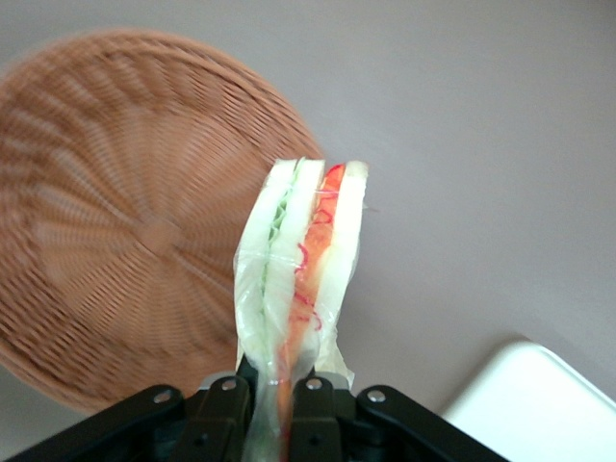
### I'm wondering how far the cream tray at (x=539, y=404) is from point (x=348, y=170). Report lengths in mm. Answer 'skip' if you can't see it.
approximately 345 mm

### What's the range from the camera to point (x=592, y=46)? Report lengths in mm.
approximately 321 mm

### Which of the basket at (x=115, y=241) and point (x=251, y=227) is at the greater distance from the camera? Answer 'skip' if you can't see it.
the basket at (x=115, y=241)

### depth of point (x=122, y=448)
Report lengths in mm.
approximately 94 mm

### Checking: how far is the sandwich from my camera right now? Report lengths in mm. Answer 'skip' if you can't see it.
approximately 142 mm

